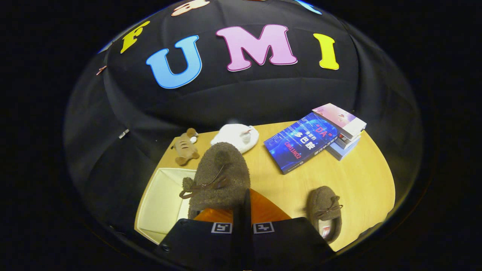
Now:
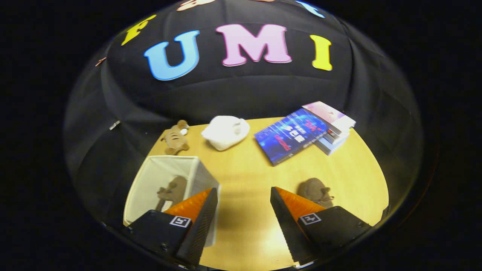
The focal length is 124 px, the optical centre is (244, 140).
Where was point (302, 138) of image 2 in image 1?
[313, 145]
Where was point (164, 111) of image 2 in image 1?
[172, 118]
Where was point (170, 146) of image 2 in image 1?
[180, 156]
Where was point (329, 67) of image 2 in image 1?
[336, 67]
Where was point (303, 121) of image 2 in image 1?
[313, 127]
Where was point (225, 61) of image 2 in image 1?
[230, 66]
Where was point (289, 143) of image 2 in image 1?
[300, 151]
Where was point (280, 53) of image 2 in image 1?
[285, 54]
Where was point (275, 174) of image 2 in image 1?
[285, 182]
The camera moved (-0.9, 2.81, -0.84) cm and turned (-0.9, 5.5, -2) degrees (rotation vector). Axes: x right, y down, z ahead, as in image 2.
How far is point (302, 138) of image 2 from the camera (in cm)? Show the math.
Same point in image 1: (313, 145)
Lens distortion: too large to triangulate
Depth ≈ 40.5 cm
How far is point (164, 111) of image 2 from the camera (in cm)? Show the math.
Same point in image 1: (172, 118)
Lens distortion: too large to triangulate
Depth ≈ 66.4 cm
